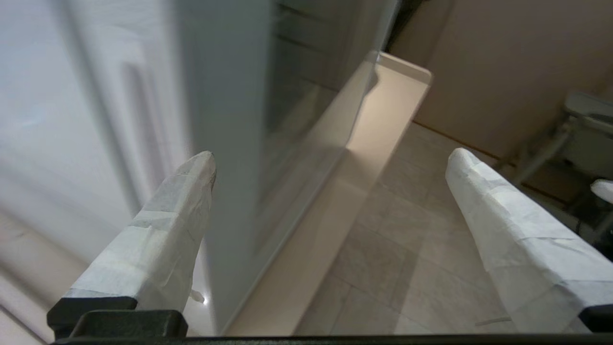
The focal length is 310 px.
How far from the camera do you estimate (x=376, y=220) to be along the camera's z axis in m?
1.63

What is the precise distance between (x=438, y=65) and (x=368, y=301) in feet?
5.03

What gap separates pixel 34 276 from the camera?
0.33 m

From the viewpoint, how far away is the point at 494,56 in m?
1.80

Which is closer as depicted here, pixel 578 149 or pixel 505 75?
pixel 578 149

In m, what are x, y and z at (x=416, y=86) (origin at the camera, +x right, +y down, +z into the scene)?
(0.282, -0.235, 0.803)

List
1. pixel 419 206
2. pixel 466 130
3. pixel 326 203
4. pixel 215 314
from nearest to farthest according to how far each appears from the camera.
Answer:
pixel 215 314 < pixel 326 203 < pixel 419 206 < pixel 466 130

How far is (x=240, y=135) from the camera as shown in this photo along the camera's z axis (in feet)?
0.57

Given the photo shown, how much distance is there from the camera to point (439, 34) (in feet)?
6.19

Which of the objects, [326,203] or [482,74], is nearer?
[326,203]

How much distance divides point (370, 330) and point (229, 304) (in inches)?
44.09

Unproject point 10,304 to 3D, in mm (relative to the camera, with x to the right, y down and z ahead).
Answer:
(-287, 123, 297)

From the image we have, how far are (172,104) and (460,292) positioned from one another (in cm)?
166.1

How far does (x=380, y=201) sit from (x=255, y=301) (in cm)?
144.3

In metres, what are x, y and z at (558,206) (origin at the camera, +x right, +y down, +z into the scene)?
(1.465, 0.177, 1.802)

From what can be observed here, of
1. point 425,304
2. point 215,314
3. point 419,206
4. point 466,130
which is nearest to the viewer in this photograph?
point 215,314

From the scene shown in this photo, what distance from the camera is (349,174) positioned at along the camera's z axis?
1.745 feet

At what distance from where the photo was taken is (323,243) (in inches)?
16.66

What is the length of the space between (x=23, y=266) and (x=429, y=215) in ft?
5.64

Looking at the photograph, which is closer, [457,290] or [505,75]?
[457,290]

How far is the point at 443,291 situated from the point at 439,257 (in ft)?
0.59

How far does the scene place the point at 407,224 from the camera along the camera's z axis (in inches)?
65.23

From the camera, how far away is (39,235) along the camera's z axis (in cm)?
36.2
